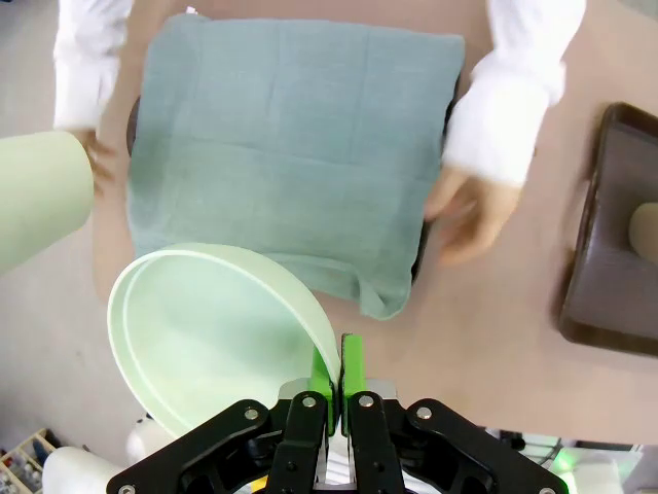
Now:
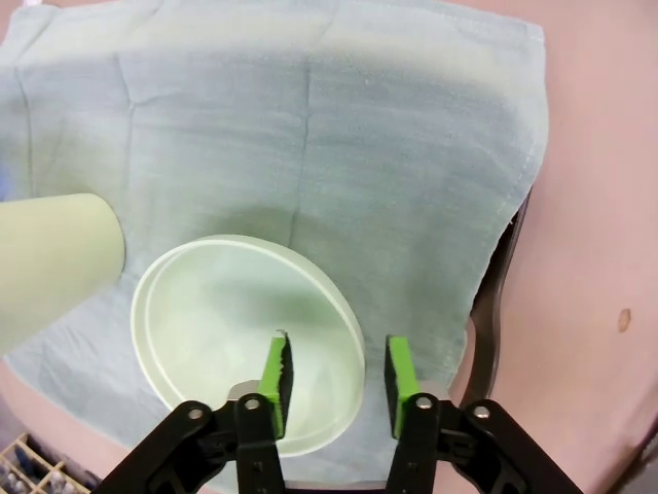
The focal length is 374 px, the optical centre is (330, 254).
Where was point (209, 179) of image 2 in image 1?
[319, 84]
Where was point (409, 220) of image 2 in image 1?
[411, 96]
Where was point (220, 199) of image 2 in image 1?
[324, 93]
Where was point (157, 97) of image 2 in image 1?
[296, 47]
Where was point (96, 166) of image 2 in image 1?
[250, 81]
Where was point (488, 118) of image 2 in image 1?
[439, 51]
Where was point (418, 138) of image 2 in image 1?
[413, 61]
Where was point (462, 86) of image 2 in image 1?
[428, 40]
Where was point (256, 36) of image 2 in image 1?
[345, 23]
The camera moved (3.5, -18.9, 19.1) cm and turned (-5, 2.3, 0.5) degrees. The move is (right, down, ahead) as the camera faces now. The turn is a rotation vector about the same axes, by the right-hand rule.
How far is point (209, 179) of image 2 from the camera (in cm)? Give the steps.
Same point in image 1: (319, 84)
Lens distortion: too large to triangulate
Depth by eye: about 19.2 cm
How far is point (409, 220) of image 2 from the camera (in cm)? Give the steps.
Same point in image 1: (411, 96)
Lens distortion: too large to triangulate
Depth by eye: about 17.4 cm
